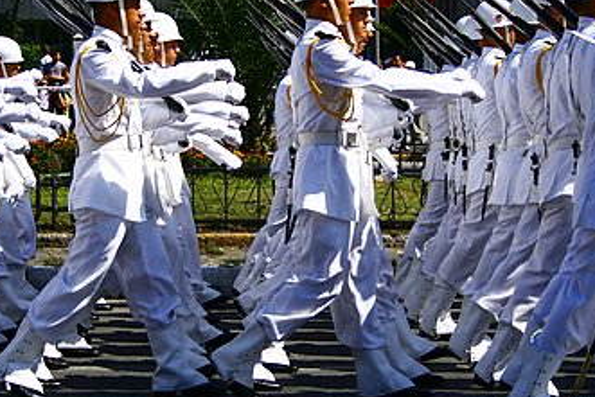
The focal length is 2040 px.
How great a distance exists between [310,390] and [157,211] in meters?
1.34

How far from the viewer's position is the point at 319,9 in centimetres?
1095

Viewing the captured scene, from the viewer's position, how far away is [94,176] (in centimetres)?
1103

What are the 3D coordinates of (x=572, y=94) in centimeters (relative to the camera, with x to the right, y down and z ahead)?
(140, -53, 1039)

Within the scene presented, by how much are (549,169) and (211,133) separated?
3309 mm

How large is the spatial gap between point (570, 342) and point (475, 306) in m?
2.42

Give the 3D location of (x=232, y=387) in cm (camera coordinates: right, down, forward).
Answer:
(-34, 99, 1070)

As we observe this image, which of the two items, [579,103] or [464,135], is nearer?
[579,103]

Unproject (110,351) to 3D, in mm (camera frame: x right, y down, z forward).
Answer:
(-1238, 1011, 13529)

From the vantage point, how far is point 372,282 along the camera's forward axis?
426 inches

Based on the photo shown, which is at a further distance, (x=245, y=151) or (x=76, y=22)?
(x=245, y=151)

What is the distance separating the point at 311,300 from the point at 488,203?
312cm

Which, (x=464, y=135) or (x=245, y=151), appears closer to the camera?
(x=464, y=135)

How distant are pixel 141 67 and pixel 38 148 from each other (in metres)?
13.2

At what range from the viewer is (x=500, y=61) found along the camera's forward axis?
13948 mm

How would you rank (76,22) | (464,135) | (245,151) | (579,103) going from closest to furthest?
(579,103), (76,22), (464,135), (245,151)

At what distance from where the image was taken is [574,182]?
10590mm

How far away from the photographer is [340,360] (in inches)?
505

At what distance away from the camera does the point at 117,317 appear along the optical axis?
1585 centimetres

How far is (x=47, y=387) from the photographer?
37.7ft

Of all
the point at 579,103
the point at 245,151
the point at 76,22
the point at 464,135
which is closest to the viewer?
the point at 579,103

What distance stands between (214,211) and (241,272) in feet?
14.0

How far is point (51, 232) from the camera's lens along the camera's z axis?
20098mm
